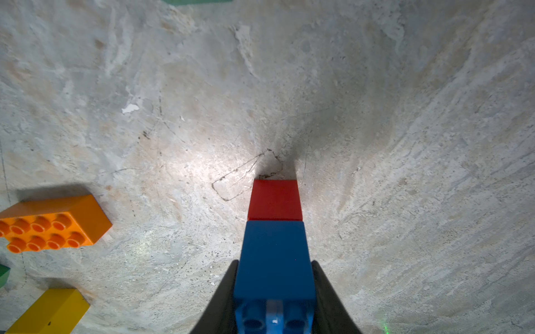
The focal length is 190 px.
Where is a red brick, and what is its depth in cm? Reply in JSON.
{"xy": [274, 199], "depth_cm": 11.9}
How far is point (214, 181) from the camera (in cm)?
14.1
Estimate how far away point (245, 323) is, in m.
0.072
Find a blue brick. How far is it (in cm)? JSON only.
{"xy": [273, 245], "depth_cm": 8.9}
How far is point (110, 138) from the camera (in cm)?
12.6
